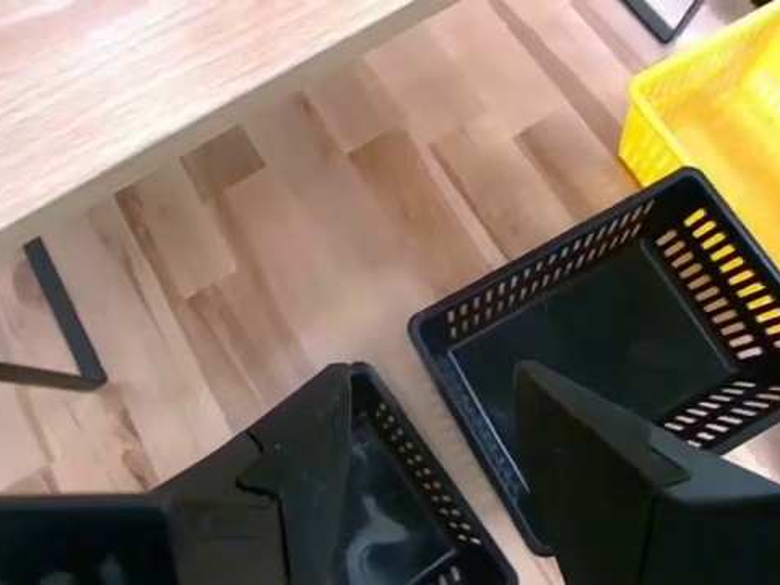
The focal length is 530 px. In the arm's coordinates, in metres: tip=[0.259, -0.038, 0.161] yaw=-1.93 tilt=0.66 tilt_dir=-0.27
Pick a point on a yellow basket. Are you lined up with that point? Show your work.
Yellow basket: at (766, 108)
Where the gripper would land, going straight down: (434, 427)
Offset right in the picture ≈ 0.205 m
Offset up in the picture ≈ 0.186 m
Picture right, in the arm's axes = (cos(yaw), sin(yaw)) = (cos(-1.93), sin(-1.93)) = (-0.352, -0.936)
Picture up, in the arm's axes = (-sin(yaw), cos(yaw)) = (0.936, -0.352)
Move = offset right × picture right + offset up × picture up = 0.205 × (-0.352, -0.936) + 0.186 × (0.936, -0.352) = (0.102, -0.257) m
Target = tip + move = (0.259, -0.038) + (0.102, -0.257) = (0.361, -0.295) m
Length of the move = √(0.102² + (-0.257)²) = 0.277 m
Lined up (within 0.02 m)? 0.277 ≥ 0.02, so no
